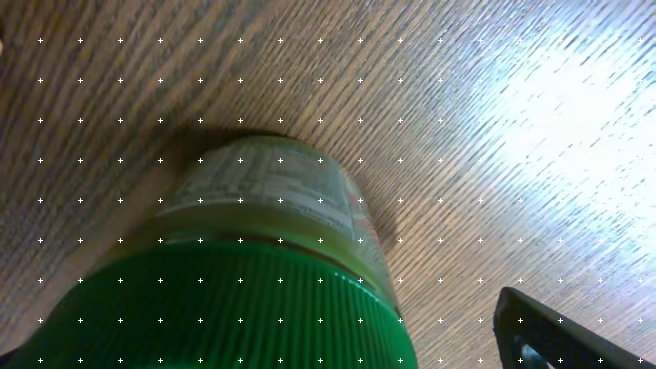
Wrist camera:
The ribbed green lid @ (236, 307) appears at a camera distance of 4.8 cm.
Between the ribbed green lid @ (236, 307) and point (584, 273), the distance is 14.9 cm.
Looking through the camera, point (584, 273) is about 13.5 cm away.
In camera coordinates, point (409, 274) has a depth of 13.2 cm.
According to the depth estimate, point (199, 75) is 9.9 cm from the camera.
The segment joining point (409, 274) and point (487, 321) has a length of 4.2 cm.
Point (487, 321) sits 9.1 cm from the camera.
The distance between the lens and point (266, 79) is 10.0 cm.
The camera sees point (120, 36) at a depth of 9.4 cm.
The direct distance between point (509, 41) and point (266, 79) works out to 7.3 cm.
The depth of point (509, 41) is 9.7 cm.
